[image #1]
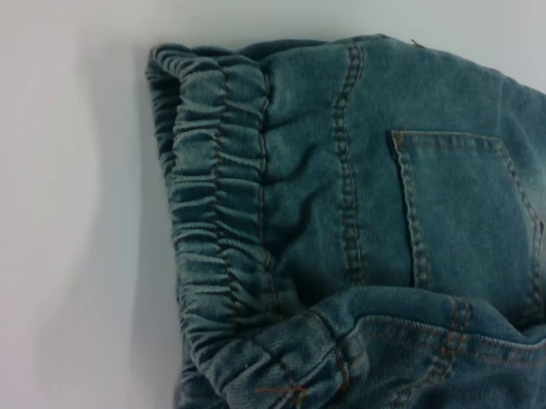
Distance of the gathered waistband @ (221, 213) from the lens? Around 20.0 cm
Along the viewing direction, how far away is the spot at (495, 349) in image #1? Around 24.6 cm
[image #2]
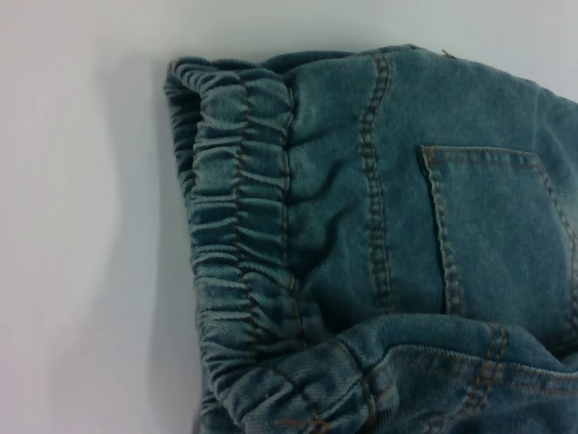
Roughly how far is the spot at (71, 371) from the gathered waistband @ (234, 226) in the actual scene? Around 7.1 cm
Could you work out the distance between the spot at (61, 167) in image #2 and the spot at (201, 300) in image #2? Around 6.6 cm
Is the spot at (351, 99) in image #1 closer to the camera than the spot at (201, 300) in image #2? No
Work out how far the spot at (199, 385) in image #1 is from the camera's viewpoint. Around 19.1 cm
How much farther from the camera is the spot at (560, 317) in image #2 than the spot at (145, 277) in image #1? 11.8 cm
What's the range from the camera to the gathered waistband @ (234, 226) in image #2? Around 20.1 cm
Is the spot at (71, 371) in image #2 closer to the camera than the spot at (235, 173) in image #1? Yes
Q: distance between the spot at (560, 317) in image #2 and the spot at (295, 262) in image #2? Around 18.3 cm
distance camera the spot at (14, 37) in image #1 Around 18.8 cm
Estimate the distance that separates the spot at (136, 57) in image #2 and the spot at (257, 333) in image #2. Around 11.4 cm
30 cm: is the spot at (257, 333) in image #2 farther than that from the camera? No
